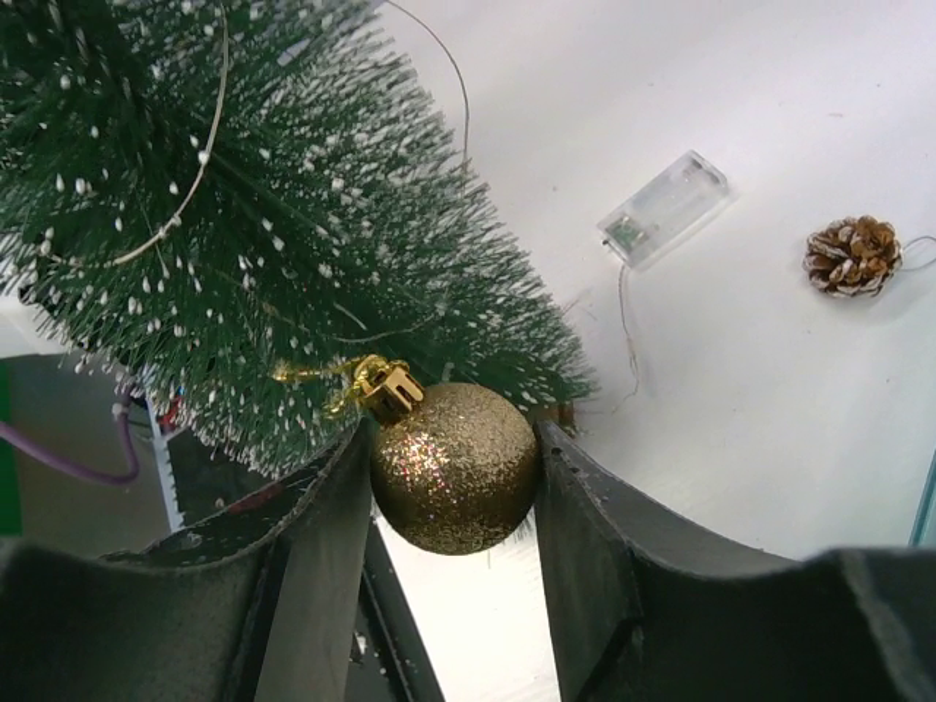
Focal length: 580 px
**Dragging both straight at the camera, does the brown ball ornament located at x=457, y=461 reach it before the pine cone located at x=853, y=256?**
Yes

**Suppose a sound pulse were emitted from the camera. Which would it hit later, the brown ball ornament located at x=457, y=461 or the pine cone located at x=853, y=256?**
The pine cone

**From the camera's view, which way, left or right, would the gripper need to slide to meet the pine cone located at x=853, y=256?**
Right

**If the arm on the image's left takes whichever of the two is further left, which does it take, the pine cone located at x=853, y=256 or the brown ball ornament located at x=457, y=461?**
The brown ball ornament

